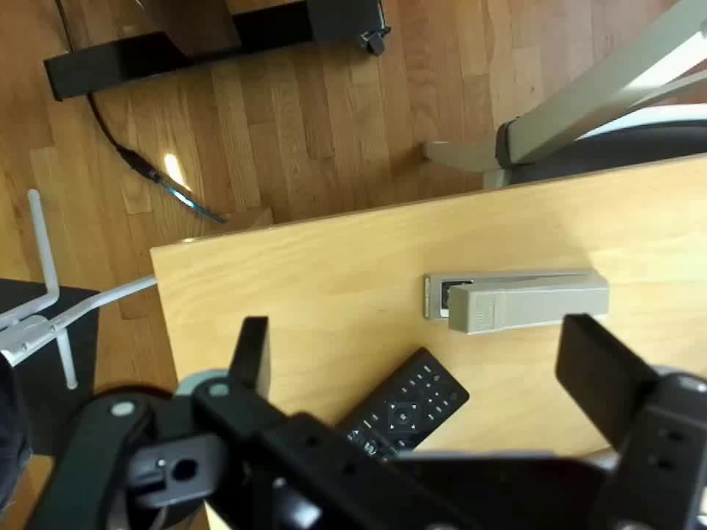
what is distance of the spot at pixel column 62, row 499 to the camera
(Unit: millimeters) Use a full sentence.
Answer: The distance between the lens and the spot at pixel column 62, row 499 is 81 millimeters.
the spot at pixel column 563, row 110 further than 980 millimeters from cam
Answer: Nope.
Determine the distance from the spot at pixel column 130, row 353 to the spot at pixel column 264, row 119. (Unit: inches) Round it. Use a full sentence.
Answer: The actual distance between the spot at pixel column 130, row 353 and the spot at pixel column 264, row 119 is close to 24 inches.
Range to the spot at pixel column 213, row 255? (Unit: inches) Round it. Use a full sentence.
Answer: Measured from the camera, the spot at pixel column 213, row 255 is 17 inches away.
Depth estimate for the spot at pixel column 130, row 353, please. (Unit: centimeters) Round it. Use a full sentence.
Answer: The spot at pixel column 130, row 353 is at a depth of 123 centimeters.
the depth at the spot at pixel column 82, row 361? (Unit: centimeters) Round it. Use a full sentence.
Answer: The camera sees the spot at pixel column 82, row 361 at a depth of 122 centimeters.
